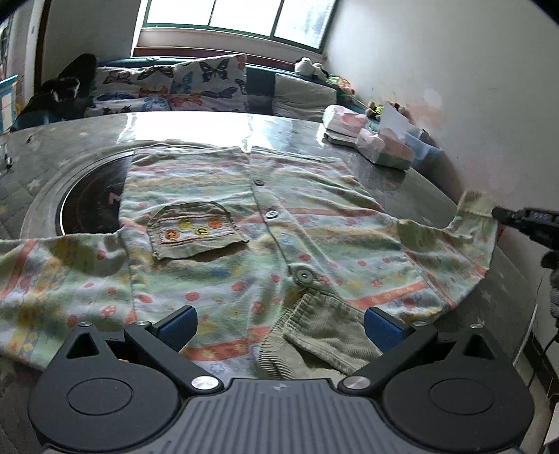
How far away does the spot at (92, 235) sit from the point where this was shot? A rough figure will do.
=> approx. 176 mm
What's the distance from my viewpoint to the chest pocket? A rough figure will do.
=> approx. 229 mm
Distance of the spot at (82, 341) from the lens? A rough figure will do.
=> approx. 70 mm
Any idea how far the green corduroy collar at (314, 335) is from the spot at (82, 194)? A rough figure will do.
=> approx. 280 mm
